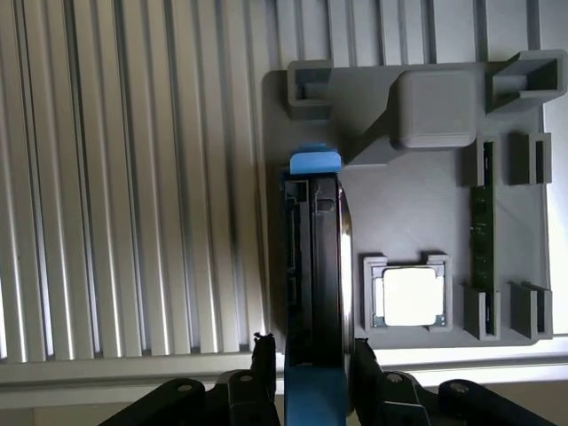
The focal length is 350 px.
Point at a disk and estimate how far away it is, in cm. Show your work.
Pixel: (315, 257)
Opposite edges: (287, 288), (352, 288)
Apparent size = 352 - 287 = 65 px
True size ≈ 2.3 cm
Depth = focal length · true size / apparent size = 350 · 2.3 / 65 = 12.4 cm
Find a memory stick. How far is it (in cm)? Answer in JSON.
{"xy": [482, 231], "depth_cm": 25.0}
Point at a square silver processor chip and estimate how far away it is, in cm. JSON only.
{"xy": [410, 295], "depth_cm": 25.3}
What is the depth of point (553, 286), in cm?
26.9
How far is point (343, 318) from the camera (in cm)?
12.0
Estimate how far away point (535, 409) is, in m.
0.27
